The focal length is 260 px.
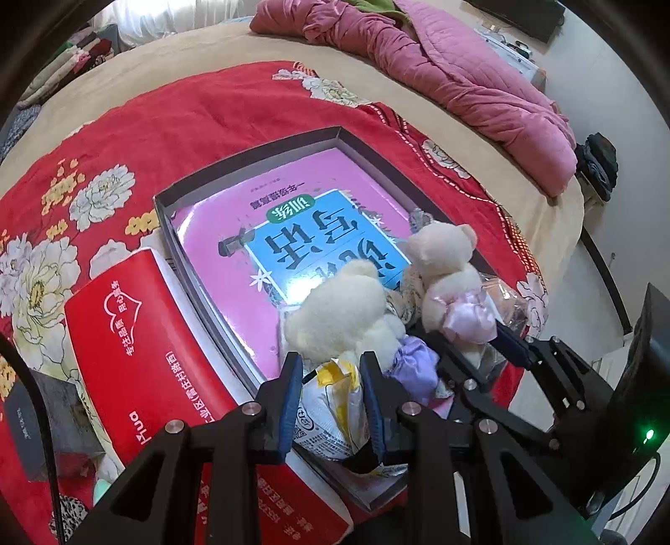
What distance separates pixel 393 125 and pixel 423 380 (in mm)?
364

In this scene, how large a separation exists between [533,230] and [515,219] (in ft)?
0.152

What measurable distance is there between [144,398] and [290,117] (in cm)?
35.0

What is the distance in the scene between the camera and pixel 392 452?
6.3 cm

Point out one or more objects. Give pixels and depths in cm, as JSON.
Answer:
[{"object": "purple dress", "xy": [413, 366], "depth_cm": 13.3}, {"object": "pink book", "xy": [235, 260], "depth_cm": 20.0}, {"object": "red carton", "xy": [138, 336], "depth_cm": 9.1}, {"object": "red floral blanket", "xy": [189, 109], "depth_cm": 28.0}, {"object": "yellow-and-white snack packet", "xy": [331, 403], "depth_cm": 11.0}]

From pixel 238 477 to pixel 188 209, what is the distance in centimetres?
22.6

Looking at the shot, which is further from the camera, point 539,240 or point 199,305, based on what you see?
point 539,240

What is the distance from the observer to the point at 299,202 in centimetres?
23.5

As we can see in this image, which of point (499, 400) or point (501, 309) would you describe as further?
point (499, 400)

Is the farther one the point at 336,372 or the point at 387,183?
the point at 387,183

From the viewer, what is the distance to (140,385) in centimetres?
8.2

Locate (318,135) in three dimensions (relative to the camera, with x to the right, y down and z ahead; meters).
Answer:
(-0.016, -0.181, 0.256)

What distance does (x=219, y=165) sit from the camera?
208 mm

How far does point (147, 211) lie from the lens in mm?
205

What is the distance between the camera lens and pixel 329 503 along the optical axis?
8.8 cm

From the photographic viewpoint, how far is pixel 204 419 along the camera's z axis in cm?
8.7

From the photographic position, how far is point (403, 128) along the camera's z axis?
0.322m

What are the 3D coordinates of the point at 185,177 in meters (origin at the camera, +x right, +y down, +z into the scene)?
(-0.134, -0.105, 0.190)
